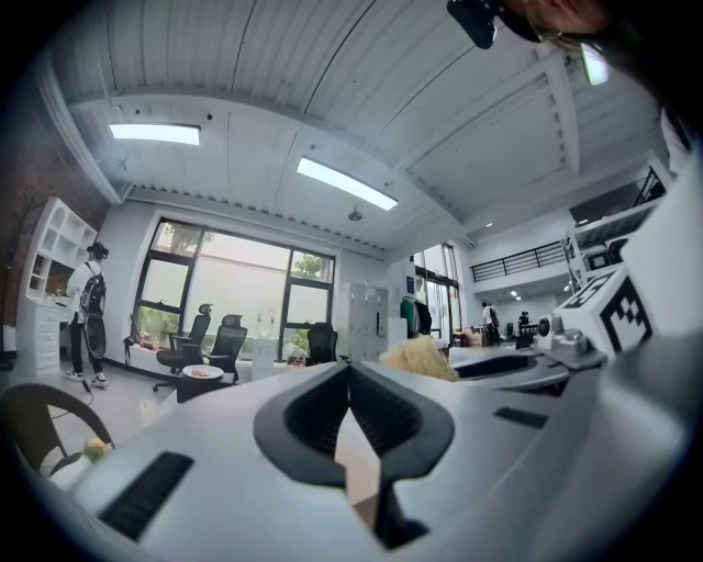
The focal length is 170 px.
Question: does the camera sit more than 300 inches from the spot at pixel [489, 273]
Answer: no

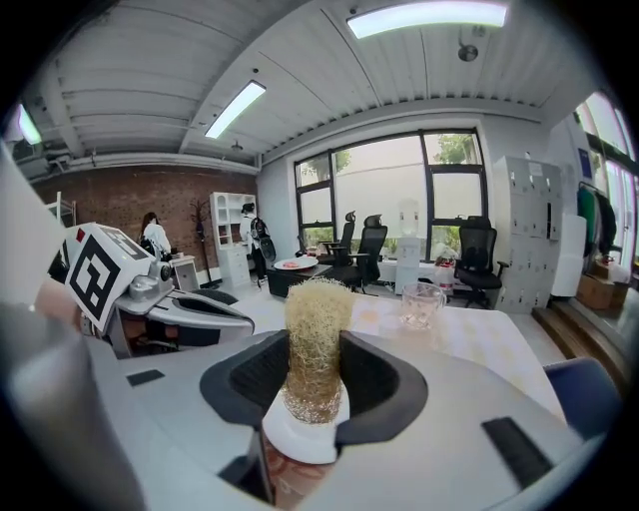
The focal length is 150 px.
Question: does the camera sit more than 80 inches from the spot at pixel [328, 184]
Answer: yes

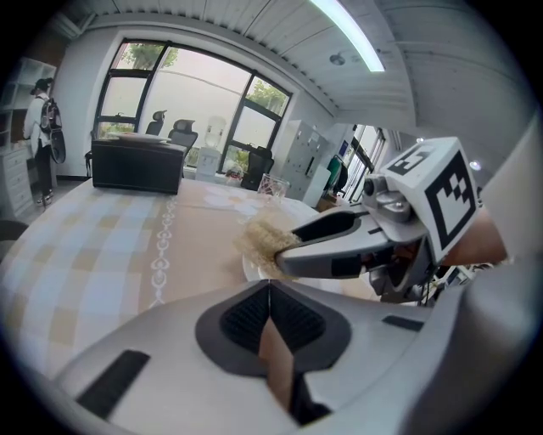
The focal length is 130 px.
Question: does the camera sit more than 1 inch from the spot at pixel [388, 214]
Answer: yes

